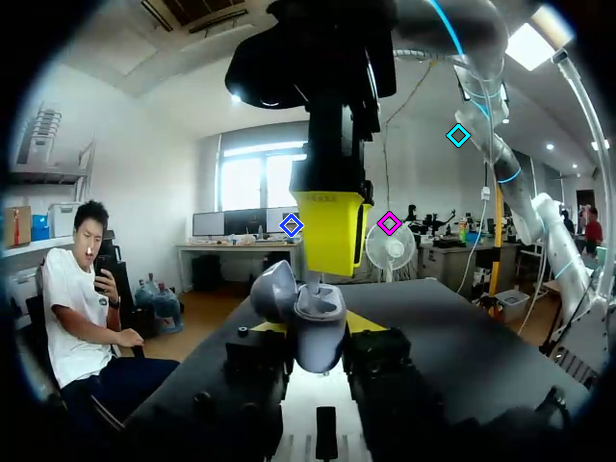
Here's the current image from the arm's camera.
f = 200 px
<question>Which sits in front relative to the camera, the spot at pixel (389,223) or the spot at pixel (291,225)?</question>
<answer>The spot at pixel (389,223)</answer>
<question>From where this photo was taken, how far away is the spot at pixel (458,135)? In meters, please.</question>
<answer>2.51 m</answer>
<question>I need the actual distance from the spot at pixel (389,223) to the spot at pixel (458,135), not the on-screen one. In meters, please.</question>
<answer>2.83 m</answer>
